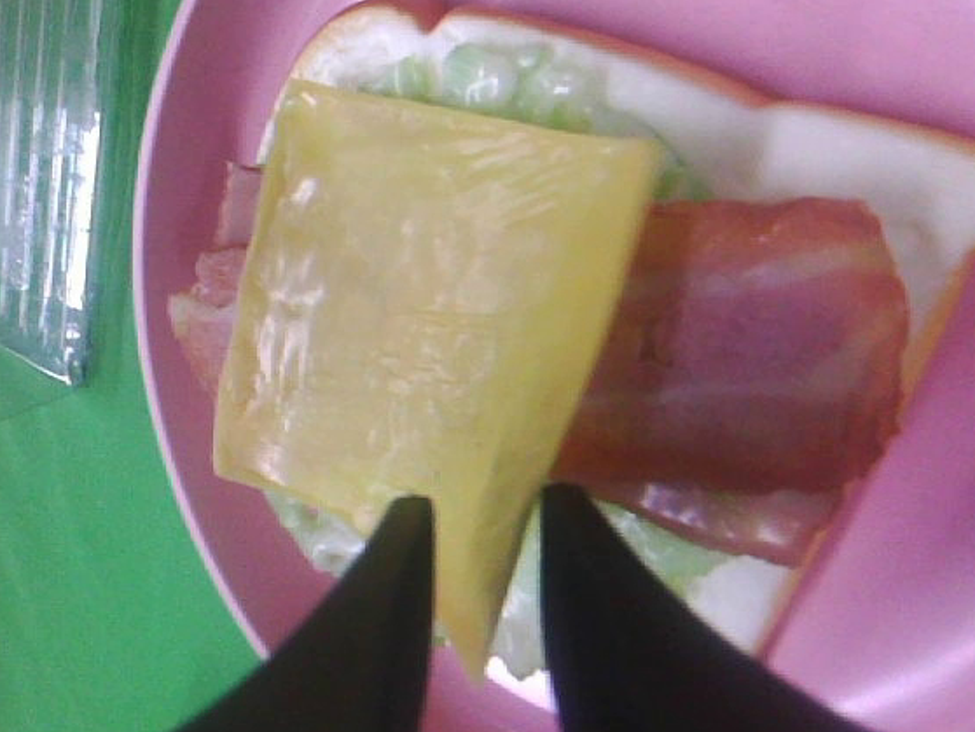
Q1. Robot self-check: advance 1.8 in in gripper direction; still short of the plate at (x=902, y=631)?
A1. no

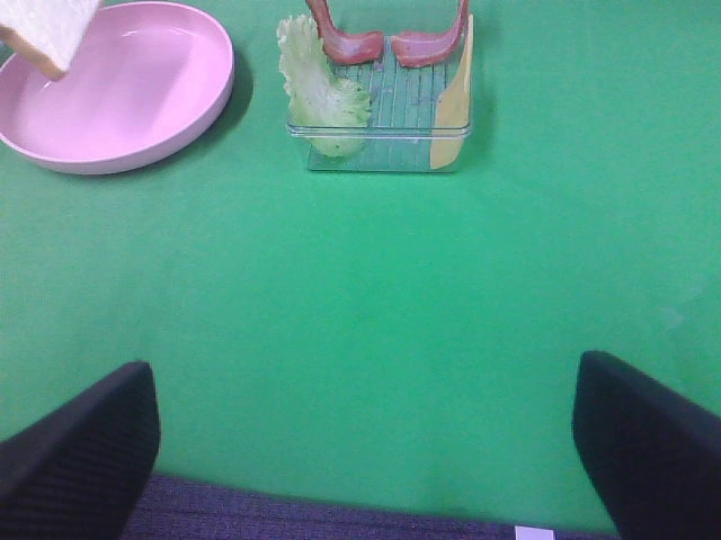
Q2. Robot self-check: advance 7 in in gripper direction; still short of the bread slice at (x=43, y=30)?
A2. yes

